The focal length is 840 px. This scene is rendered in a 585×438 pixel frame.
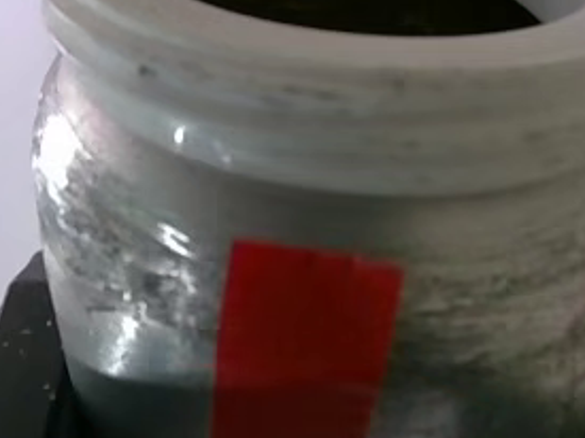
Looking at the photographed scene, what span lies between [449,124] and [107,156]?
0.023m

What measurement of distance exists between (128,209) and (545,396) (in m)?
0.032

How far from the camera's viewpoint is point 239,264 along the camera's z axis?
0.055 m

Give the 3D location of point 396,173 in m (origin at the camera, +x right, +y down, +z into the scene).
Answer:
(0.006, -0.003, 0.052)

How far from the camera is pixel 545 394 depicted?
0.061 metres

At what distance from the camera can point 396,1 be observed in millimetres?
70

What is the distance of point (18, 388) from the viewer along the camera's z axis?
6.5 cm

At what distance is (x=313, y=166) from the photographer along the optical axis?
5.2cm

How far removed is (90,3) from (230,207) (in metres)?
0.016

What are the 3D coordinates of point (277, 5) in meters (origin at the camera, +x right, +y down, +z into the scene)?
(-0.001, -0.018, 0.070)

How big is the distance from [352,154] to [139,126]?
1.4 cm

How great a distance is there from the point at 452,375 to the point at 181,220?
2.1cm

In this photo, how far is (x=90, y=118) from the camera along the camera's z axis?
0.186ft

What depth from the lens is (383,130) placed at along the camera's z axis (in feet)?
0.168

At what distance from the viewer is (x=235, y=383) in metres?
0.057

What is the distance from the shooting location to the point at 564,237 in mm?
57

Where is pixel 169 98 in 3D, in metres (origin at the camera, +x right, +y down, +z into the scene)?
(-0.008, -0.008, 0.052)
